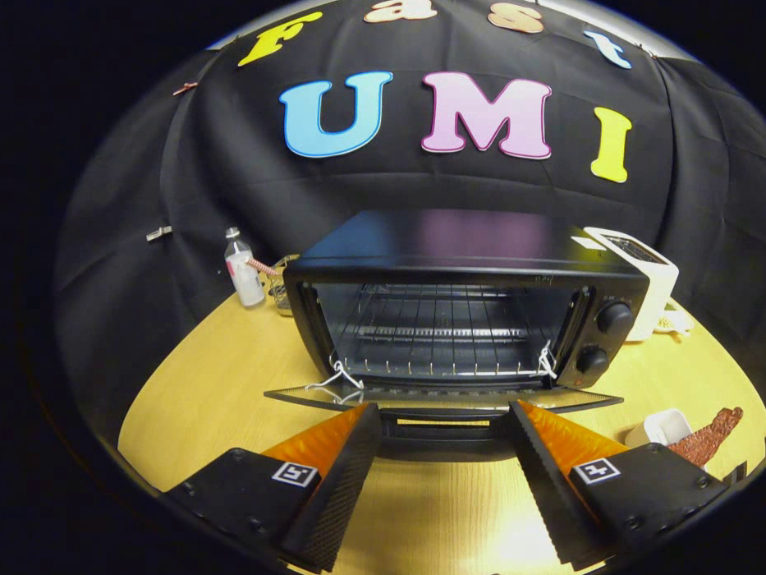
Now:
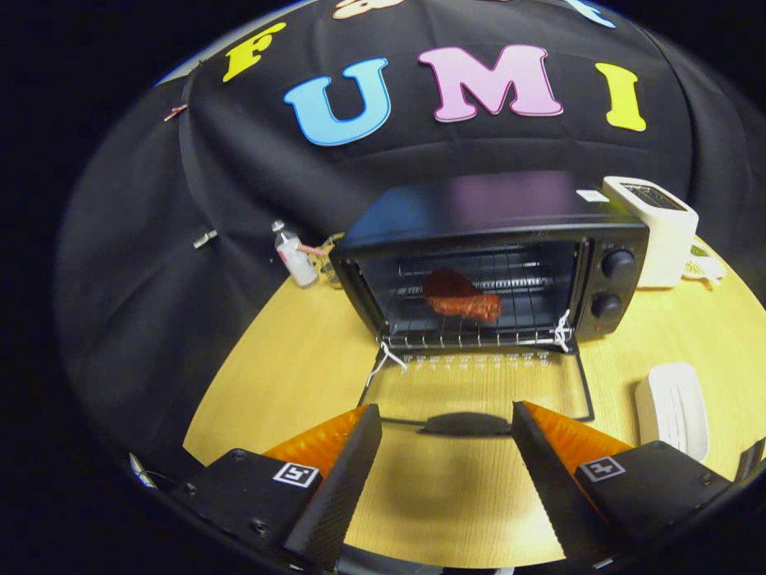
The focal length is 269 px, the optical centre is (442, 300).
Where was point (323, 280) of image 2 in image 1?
[269, 303]
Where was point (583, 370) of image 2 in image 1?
hidden
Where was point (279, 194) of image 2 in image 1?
[243, 199]
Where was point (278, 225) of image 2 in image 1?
[233, 232]
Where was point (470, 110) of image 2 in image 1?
[459, 143]
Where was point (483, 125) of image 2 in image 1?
[466, 160]
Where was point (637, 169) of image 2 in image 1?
[610, 222]
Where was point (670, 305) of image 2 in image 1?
[642, 359]
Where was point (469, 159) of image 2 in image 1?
[444, 195]
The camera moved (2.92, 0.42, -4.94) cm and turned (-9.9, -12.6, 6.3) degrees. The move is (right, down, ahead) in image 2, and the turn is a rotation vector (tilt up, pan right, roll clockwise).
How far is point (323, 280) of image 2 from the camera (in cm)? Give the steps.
Match in image 1: (269, 303)
Lens distortion: too large to triangulate
Depth by eye: about 58.3 cm
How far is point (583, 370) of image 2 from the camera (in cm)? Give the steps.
Match in image 1: hidden, so can't triangulate
Depth by eye: about 27.3 cm
